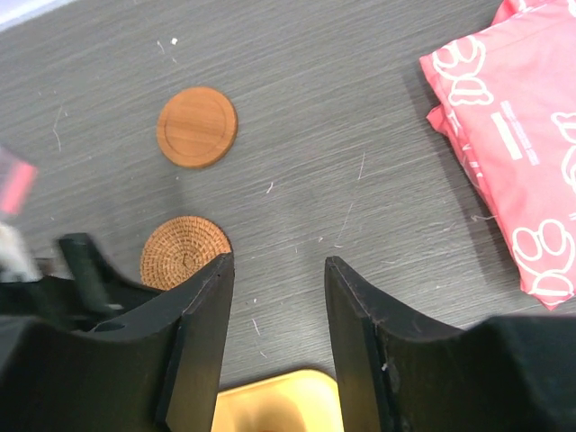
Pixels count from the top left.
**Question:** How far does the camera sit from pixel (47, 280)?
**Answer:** 7.4 in

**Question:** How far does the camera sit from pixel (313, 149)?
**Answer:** 14.0 in

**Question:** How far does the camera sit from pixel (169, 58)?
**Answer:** 15.8 in

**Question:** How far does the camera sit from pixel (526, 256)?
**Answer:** 10.4 in

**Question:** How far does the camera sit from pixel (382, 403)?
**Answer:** 2.6 in

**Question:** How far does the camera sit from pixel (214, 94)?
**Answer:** 14.8 in

